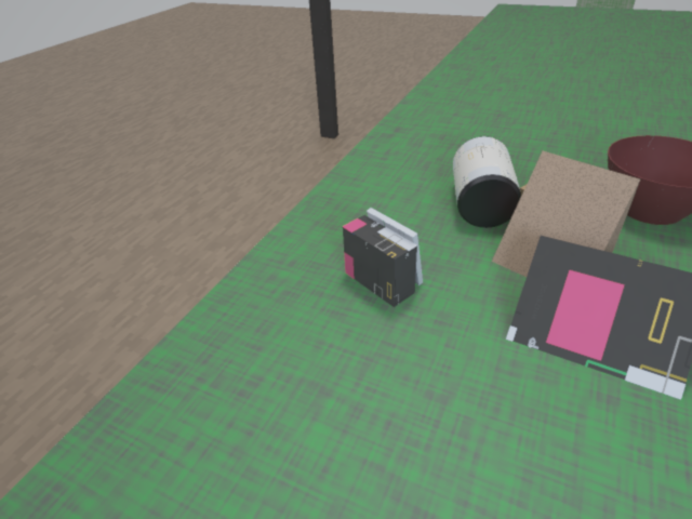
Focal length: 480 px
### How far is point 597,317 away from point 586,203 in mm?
125

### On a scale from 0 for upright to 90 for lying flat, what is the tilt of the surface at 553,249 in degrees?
49

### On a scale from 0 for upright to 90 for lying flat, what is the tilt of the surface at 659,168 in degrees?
25

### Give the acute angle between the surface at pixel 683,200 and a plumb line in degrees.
20

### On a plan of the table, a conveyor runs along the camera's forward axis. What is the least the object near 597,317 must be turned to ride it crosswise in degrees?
30

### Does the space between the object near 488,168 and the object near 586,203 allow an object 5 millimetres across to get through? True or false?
true

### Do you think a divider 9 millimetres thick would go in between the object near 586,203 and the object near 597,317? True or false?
false

